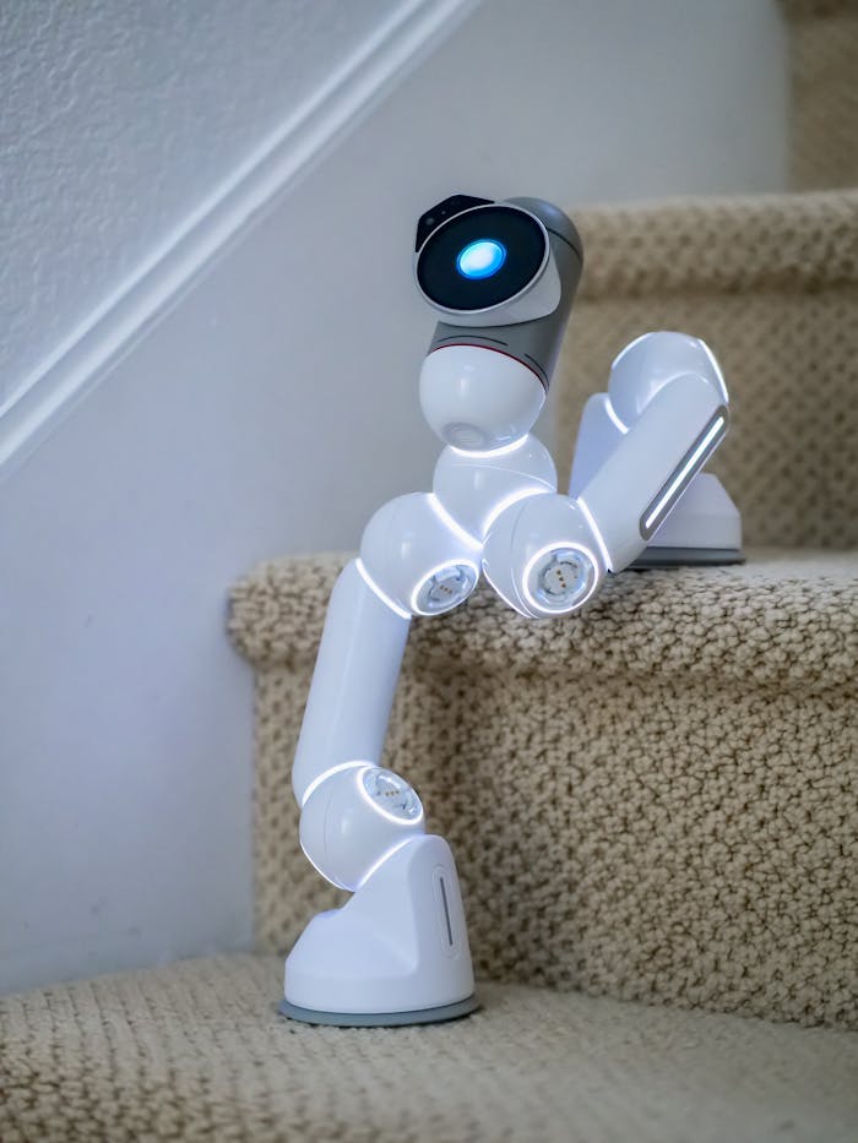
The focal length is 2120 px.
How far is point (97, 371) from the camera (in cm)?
97.0
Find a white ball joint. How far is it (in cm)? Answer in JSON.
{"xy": [358, 822], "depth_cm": 86.6}
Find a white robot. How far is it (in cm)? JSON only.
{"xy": [446, 562], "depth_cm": 88.5}
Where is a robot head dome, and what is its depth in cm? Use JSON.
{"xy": [493, 313], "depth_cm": 85.3}
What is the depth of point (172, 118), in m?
1.014
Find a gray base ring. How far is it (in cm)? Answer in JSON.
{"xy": [380, 1017], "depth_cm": 86.2}
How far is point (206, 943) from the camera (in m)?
1.023
